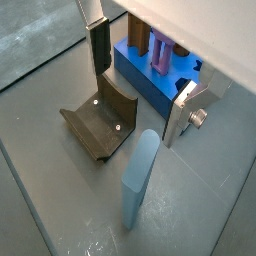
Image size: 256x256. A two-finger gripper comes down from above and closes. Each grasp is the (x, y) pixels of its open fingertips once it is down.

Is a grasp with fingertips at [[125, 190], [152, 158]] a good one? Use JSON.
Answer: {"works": false, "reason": "too_narrow"}

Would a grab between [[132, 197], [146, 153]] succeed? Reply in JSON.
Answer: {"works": false, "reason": "too_narrow"}

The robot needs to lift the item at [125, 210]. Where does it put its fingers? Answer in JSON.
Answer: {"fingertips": [[123, 162], [157, 186]]}

